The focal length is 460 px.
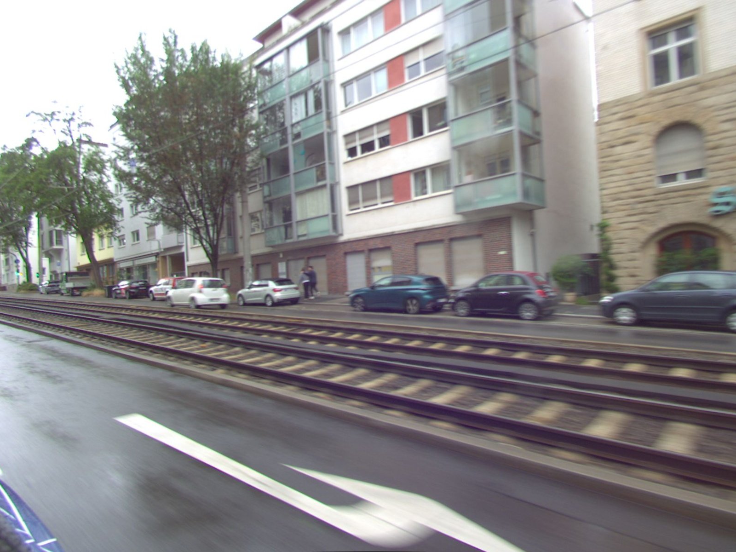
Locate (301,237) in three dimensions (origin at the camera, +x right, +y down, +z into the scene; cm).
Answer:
(-388, -220, 2712)

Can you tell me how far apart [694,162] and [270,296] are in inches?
711

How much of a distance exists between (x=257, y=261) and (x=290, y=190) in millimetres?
6302

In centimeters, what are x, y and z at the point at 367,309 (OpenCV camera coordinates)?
(-2, 133, 1853)

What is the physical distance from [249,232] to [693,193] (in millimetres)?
21995

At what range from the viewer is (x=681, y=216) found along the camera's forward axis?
14.9 meters

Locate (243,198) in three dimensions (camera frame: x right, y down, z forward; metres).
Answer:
(-7.43, -4.47, 27.49)

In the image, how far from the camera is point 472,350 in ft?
31.7

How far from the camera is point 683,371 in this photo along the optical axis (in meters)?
7.10

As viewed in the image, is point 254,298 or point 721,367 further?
point 254,298

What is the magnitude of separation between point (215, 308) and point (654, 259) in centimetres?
1832

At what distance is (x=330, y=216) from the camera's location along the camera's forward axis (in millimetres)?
25614

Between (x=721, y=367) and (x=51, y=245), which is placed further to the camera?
(x=51, y=245)

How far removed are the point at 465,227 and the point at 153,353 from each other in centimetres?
1428

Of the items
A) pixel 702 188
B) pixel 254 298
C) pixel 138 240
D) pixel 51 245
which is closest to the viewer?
pixel 702 188

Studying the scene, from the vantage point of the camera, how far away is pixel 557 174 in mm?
23609

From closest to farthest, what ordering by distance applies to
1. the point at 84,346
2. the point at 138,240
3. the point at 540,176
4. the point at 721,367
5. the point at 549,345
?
the point at 721,367, the point at 549,345, the point at 84,346, the point at 540,176, the point at 138,240

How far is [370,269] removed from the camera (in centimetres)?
2463

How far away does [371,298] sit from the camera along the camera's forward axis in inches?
709

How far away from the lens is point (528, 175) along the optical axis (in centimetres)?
1872

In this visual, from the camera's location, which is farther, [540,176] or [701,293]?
[540,176]

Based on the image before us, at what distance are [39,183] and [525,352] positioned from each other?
40881mm

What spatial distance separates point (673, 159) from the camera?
15338 millimetres
